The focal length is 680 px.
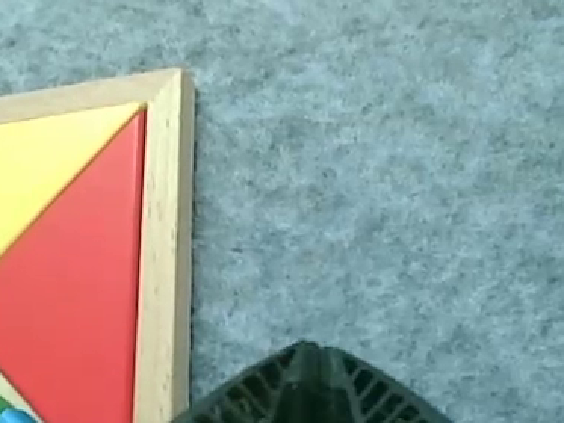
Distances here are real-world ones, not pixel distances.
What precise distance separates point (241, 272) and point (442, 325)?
5.1cm

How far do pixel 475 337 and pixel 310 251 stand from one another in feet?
0.146

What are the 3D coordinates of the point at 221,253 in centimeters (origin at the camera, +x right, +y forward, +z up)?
(-1.5, 17.3, -1.0)

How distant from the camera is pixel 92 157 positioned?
0.182 metres

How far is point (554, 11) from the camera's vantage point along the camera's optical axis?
0.551 feet

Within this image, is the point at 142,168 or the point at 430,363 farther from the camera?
the point at 142,168

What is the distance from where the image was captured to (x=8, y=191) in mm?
186

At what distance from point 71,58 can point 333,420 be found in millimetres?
140

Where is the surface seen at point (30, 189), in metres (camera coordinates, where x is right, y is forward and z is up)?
(-0.064, 0.185, 0.005)

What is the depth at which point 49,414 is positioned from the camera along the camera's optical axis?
162 mm

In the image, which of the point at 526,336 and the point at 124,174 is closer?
the point at 526,336

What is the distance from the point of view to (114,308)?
166 mm

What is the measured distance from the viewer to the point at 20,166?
0.617 feet

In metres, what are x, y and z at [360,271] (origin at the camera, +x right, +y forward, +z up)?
(0.019, 0.160, -0.014)

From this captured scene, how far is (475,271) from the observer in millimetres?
152

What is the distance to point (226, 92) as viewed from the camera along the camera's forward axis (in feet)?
0.618

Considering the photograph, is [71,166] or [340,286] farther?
[71,166]

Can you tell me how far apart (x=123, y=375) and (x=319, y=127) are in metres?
0.077

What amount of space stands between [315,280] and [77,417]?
0.061 metres

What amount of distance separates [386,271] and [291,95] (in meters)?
0.055

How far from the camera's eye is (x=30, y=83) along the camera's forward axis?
20.8cm
